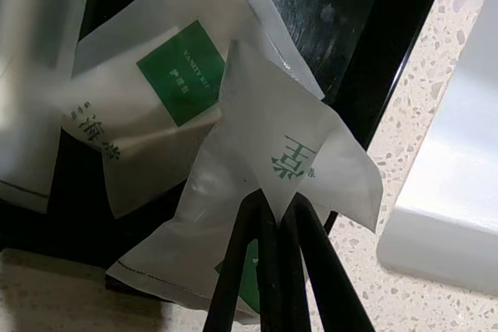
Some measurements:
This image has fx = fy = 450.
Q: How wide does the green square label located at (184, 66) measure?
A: Looks like 0.03 m.
